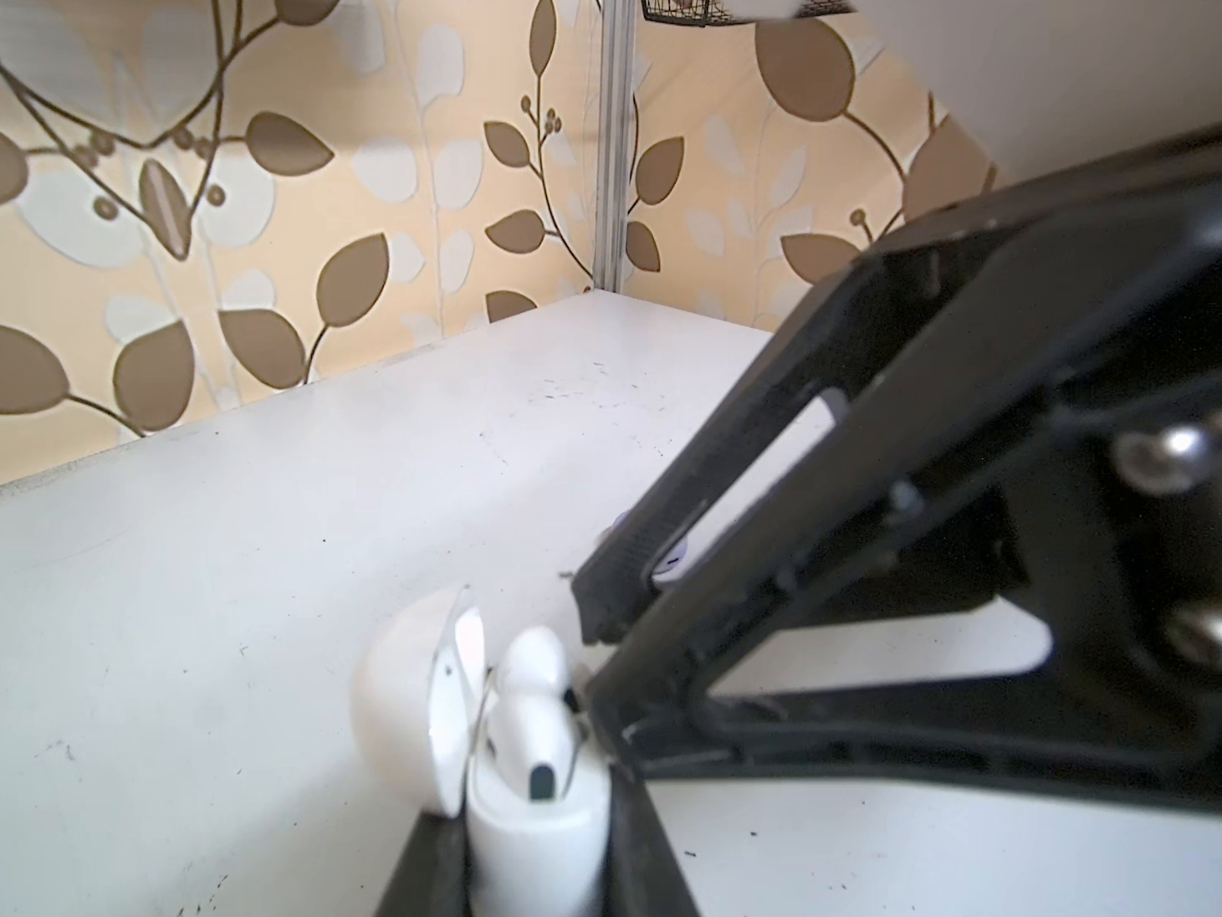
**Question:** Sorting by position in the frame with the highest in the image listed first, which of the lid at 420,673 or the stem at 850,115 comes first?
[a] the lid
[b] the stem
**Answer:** b

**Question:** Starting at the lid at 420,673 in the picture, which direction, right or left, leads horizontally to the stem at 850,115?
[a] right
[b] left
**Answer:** a

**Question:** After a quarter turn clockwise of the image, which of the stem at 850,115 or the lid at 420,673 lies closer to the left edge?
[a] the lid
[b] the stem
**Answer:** a

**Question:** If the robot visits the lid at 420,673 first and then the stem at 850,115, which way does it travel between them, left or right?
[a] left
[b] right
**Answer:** b

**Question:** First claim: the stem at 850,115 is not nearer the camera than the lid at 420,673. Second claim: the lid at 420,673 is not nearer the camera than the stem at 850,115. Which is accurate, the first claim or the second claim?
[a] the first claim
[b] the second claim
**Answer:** a

